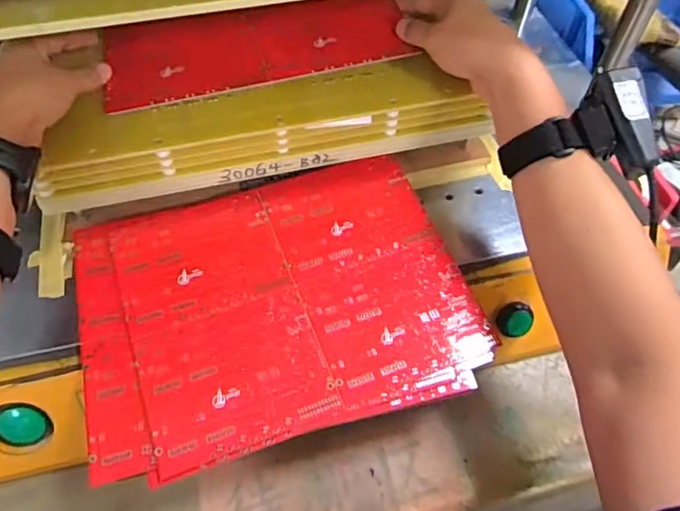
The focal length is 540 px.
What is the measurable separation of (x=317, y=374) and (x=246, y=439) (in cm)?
6.6

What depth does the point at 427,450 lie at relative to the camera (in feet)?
1.489

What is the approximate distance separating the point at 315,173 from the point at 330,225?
55mm

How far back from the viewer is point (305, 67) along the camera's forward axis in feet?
1.480

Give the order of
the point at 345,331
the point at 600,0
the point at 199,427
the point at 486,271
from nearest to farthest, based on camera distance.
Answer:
the point at 199,427 → the point at 345,331 → the point at 486,271 → the point at 600,0

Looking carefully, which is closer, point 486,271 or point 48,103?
point 48,103

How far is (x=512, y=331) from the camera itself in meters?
0.465

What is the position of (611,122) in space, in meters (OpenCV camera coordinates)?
(0.173, -0.085, 0.346)

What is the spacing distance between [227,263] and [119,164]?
112 mm

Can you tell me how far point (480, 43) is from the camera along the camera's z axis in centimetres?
39.2

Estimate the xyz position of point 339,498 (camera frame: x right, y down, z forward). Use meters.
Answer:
(0.000, 0.194, 0.431)

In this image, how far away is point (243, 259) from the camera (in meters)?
0.441

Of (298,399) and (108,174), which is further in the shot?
(108,174)

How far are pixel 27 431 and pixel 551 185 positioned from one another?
1.448 feet

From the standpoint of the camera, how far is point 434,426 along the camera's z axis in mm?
464

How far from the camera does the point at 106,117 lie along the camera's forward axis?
1.388ft

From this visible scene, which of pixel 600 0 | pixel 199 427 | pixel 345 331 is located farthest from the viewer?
pixel 600 0

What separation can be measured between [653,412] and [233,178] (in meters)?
0.339

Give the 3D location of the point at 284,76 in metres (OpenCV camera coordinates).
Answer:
(-0.046, -0.148, 0.448)

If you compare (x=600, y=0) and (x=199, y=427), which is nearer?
(x=199, y=427)

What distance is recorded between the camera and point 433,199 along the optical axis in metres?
0.515

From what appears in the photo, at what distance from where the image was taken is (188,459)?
0.363 meters

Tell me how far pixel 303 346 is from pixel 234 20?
0.918ft
